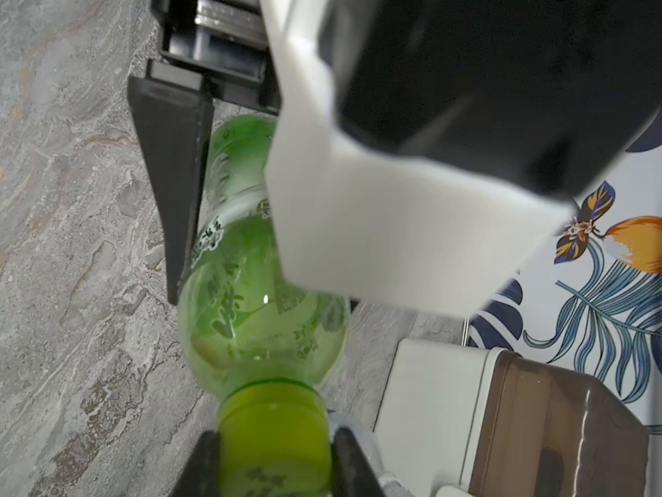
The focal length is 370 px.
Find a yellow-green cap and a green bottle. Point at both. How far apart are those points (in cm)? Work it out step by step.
Yellow-green cap: at (275, 472), depth ~ 8.5 cm
Green bottle: at (241, 305), depth ~ 10.0 cm
Difference across the image ~ 3.4 cm
Depth difference = 10.0 - 8.5 = 1.5 cm
Total distance = sqrt(difference across the image**2 + depth difference**2) = sqrt(3.4**2 + 1.5**2) = 3.7 cm
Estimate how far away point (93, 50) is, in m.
0.309
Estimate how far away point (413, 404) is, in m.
0.458
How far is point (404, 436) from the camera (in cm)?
44.7
